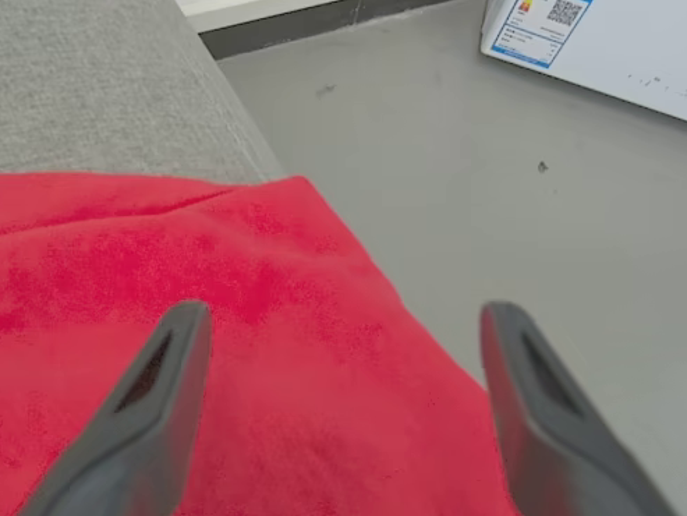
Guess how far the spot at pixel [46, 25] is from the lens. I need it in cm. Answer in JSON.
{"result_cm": 24.3}

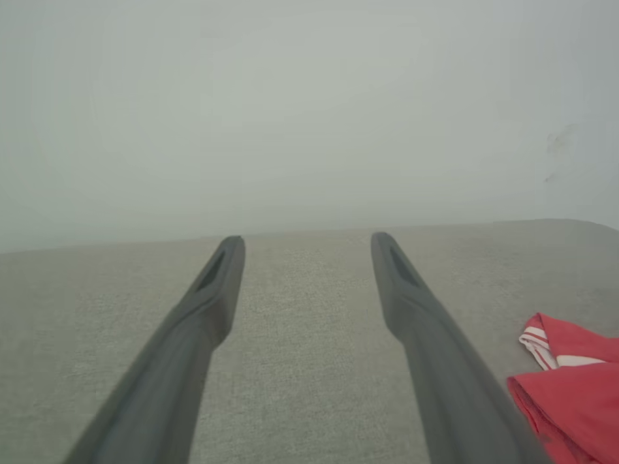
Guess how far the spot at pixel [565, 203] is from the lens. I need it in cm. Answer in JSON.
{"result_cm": 77.3}

